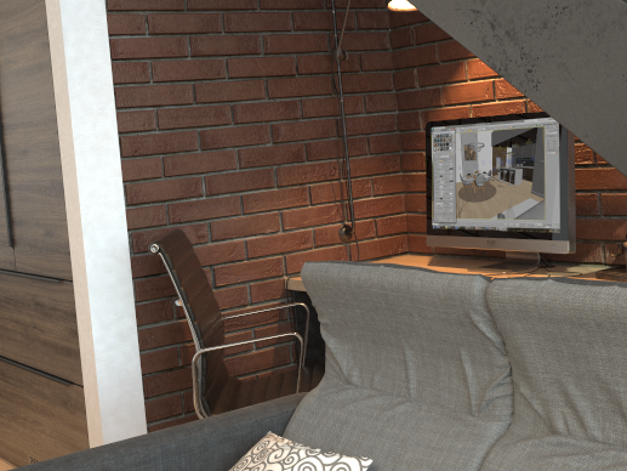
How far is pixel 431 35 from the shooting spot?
4.10m

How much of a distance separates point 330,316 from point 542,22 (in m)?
0.88

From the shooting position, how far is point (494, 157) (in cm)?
366

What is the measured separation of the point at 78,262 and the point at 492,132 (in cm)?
148

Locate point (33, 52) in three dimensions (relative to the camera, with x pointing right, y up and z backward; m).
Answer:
(-0.99, 0.65, -3.83)

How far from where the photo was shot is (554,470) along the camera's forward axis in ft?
6.14

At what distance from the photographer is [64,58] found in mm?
3586

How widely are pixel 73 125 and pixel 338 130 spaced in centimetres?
107

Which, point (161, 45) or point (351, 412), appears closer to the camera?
point (351, 412)

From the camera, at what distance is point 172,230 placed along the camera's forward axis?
382 centimetres

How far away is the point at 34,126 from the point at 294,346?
125 centimetres

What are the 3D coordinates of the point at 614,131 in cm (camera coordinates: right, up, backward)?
(54, 18, -188)

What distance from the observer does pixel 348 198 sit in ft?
13.6

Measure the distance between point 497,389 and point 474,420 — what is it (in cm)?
8

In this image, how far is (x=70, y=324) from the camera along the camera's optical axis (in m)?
3.83

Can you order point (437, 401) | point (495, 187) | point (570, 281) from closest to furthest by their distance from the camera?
point (570, 281) < point (437, 401) < point (495, 187)

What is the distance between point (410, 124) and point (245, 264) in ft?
2.92

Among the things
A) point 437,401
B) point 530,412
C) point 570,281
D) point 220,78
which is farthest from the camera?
point 220,78

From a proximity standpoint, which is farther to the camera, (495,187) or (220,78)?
(220,78)

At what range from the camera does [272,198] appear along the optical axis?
4.03 meters

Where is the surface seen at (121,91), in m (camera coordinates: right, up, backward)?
(-0.65, 0.49, -3.70)

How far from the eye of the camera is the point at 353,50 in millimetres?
4223

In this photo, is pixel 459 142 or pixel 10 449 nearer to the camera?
pixel 459 142
